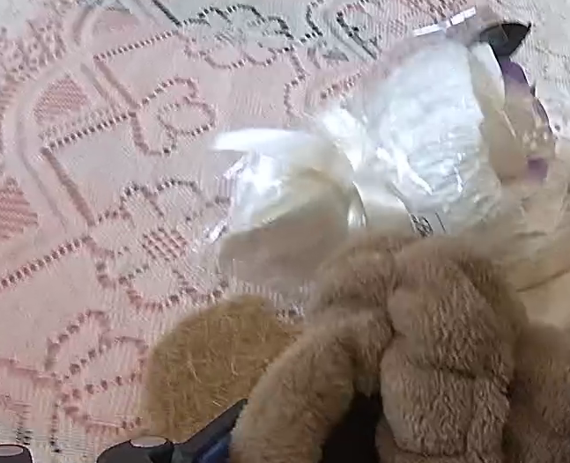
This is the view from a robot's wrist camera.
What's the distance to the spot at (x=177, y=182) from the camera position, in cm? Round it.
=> 27cm
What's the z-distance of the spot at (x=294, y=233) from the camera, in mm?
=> 200mm
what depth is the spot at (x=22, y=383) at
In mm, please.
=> 204mm
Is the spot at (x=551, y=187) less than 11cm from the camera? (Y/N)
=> N
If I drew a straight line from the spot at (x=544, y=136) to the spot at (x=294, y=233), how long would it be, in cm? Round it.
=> 8cm
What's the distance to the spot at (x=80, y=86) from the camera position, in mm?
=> 298mm
